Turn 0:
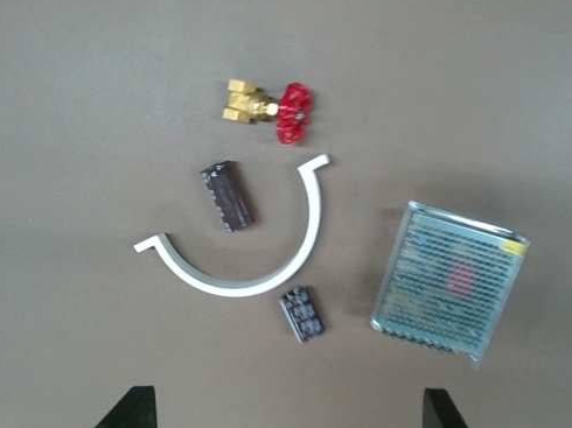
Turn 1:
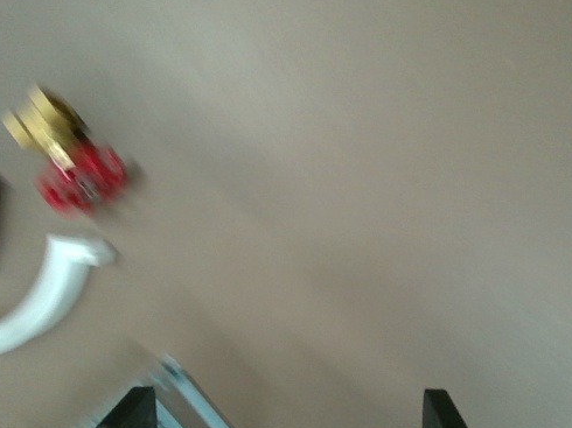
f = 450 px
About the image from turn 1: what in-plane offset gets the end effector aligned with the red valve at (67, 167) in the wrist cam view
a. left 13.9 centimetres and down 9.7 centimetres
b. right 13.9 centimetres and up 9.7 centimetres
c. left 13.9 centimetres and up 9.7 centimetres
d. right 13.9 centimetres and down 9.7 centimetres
c
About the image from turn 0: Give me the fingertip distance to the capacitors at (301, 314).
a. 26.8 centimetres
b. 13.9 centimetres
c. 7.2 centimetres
a
